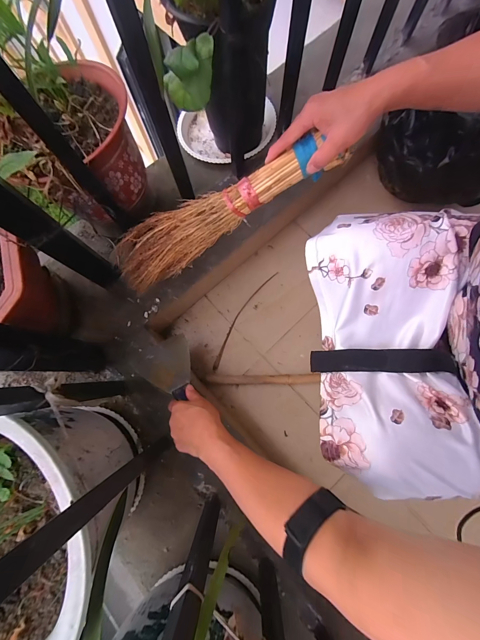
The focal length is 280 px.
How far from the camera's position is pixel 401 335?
0.40 metres

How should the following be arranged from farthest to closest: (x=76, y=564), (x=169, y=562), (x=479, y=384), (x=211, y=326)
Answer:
(x=211, y=326) → (x=169, y=562) → (x=76, y=564) → (x=479, y=384)

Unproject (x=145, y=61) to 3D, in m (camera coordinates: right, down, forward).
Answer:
(-0.102, -0.278, 0.298)

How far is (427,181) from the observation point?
58.6cm

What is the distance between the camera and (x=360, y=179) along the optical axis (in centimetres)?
72.5

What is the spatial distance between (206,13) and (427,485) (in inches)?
25.79

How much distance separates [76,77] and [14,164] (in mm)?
219

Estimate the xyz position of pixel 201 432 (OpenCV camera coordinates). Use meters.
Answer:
(-0.051, 0.152, 0.371)

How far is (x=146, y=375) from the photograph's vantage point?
50.5 centimetres

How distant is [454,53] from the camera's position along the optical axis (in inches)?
10.90

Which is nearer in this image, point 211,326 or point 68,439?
point 68,439

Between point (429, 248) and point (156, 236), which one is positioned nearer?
point (429, 248)

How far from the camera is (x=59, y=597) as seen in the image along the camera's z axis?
0.29m

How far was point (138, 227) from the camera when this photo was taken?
1.438 ft

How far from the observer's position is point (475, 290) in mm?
233

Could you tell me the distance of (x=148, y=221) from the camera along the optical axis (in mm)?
439

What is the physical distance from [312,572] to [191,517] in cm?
30.6

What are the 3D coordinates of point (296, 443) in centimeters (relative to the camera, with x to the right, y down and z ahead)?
(12.5, 27.1, 60.6)

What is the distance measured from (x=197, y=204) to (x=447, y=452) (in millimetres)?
445

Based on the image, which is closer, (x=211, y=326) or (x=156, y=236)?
(x=156, y=236)

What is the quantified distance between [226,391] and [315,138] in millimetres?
498

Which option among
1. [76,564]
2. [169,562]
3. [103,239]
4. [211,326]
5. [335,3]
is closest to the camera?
[76,564]

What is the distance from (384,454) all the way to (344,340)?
0.15 meters
